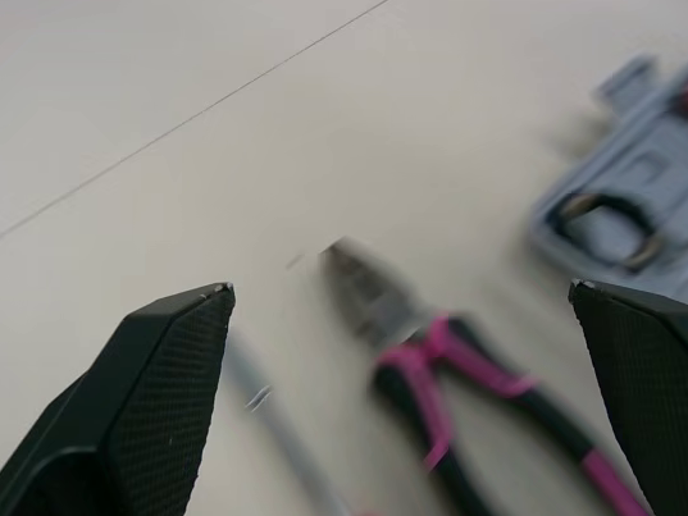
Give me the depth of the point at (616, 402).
Roughly 8.4 cm.
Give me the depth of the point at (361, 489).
Roughly 17.5 cm.
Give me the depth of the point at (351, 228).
Roughly 24.1 cm.
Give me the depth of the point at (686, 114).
Roughly 24.5 cm.
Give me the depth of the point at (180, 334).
Roughly 7.7 cm.
